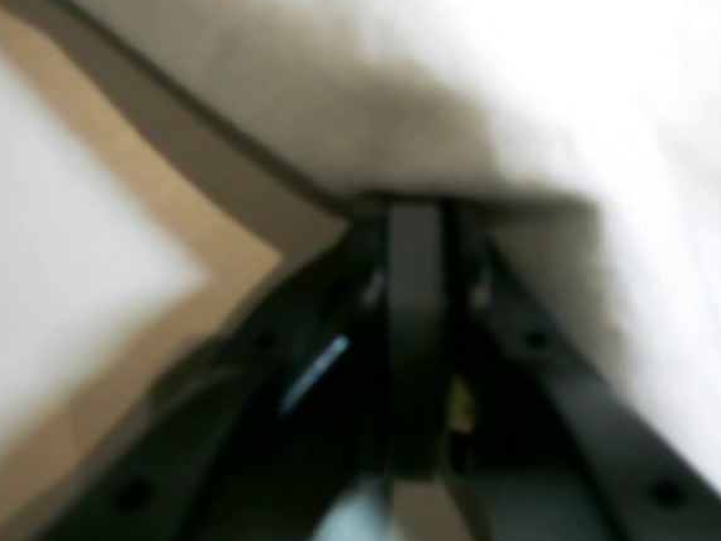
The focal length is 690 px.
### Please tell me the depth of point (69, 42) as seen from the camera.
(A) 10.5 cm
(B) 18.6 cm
(A) 10.5 cm

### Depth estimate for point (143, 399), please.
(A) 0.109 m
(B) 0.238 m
(A) 0.109 m

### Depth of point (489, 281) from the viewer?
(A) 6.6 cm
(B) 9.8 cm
(B) 9.8 cm

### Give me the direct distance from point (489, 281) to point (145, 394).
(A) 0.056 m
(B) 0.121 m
(A) 0.056 m

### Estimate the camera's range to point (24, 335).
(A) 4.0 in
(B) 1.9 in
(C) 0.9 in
(A) 4.0 in

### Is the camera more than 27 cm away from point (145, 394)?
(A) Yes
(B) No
(B) No

